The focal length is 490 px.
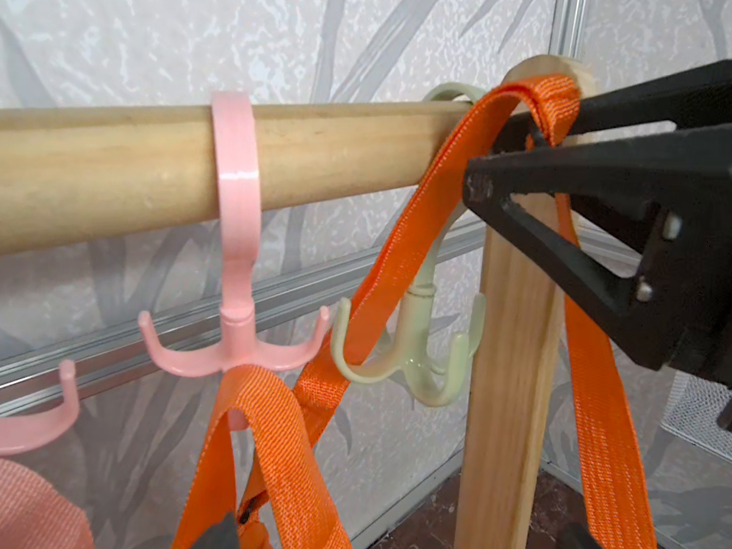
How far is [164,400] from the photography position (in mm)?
448

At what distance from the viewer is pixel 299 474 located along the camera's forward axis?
7.44 inches

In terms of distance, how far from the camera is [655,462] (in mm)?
746

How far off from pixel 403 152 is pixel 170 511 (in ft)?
1.489

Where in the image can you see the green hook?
(411, 356)

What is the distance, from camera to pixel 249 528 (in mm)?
204

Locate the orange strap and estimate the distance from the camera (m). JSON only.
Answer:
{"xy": [601, 408], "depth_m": 0.175}

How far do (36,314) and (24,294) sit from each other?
1.6cm

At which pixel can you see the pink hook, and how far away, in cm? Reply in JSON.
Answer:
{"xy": [237, 346], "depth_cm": 19.1}

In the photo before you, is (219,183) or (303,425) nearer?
(219,183)

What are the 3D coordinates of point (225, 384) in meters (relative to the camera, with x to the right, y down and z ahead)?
(-0.051, 0.038, 0.186)

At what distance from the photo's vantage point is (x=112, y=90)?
34.7 cm

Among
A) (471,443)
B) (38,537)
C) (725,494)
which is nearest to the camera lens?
(38,537)

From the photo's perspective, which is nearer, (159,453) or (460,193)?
(460,193)

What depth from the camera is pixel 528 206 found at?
18.1cm

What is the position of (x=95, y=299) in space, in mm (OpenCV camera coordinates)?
(-199, 17, 382)

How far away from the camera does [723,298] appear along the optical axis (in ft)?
0.410

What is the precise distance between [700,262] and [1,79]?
14.55 inches

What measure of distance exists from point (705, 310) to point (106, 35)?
36.9cm

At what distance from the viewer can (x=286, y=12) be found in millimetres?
416
